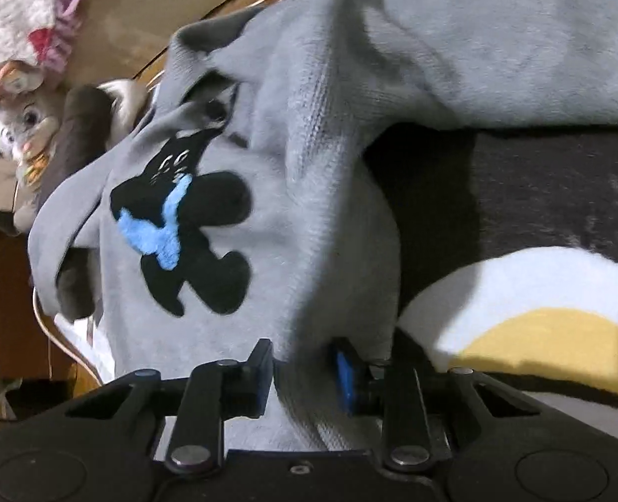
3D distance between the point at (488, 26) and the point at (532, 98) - 1.5 inches
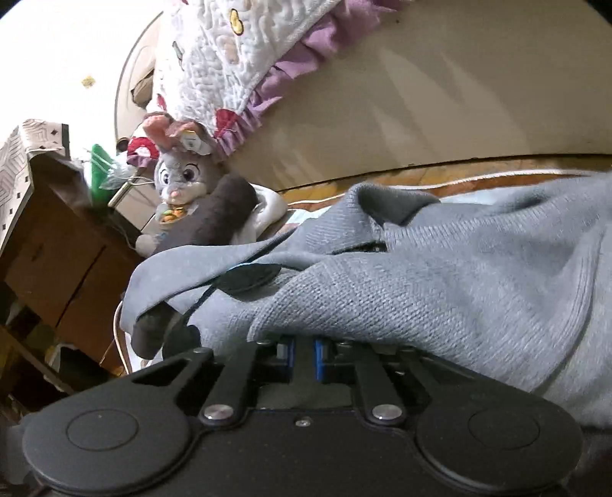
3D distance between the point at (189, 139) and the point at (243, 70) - 14.6 inches
